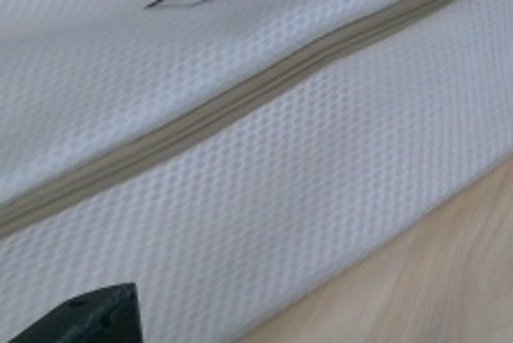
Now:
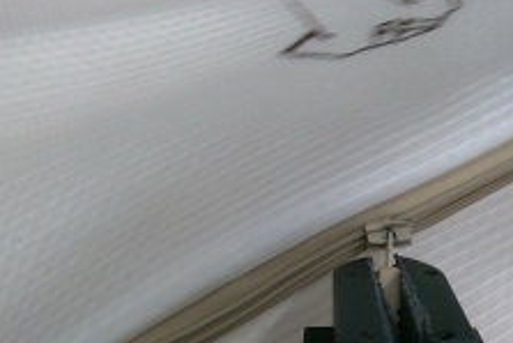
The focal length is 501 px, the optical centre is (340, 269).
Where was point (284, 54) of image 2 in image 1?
[145, 8]
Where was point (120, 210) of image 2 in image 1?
[18, 114]
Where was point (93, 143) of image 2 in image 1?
out of view
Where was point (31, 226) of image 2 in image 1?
out of view
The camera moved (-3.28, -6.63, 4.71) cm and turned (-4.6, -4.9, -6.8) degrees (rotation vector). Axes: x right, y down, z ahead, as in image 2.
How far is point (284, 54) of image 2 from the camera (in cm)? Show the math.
In image 1: (145, 8)
Lens distortion: small
Corrected for the turn = (145, 8) rotated by (4.6, 4.9, 6.8) degrees = (220, -57)
Shift in y = -57 - 54 = -111 px
Pixels from centre = -57 - 269 = -326 px
Depth = (focal length × move down - pixels from centre × move ahead) / shift = (501 × (-6.63) - (-326) × 4.71) / (-111) = (-3321.63 - (-1535.46)) / (-111) = -1786.17 / (-111) = 16.1 cm
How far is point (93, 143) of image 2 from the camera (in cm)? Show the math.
In image 1: out of view, so can't triangulate
Estimated depth ≈ 13.8 cm
